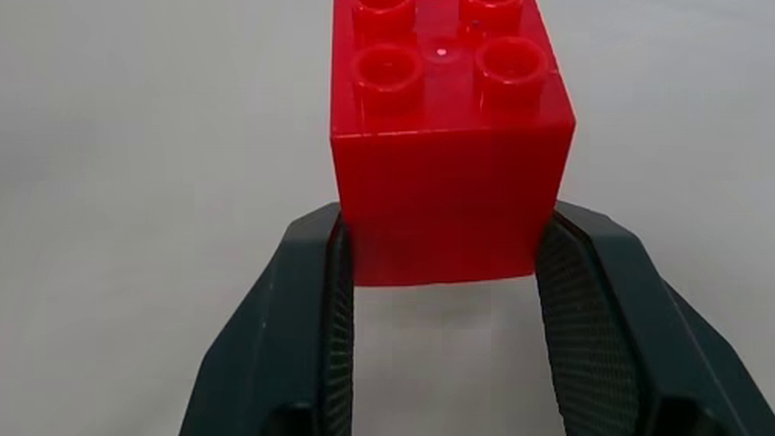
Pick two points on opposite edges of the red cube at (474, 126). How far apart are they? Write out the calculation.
Real size ≈ 3.0 cm
Opposite edges: (330, 135), (575, 121)
Size in pixels = √((575 - 330)² + (135 - 121)²) = 245 px
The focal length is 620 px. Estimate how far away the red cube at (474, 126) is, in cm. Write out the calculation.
Depth = focal length × real size / size in pixels = 620 × 3.0 / 245 = 7.6 cm
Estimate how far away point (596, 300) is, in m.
0.070
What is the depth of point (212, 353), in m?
0.065
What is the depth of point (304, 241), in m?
0.078
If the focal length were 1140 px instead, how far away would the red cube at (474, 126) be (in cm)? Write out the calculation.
Depth = focal length × real size / size in pixels = 1140 × 3.0 / 245 = 14.0 cm
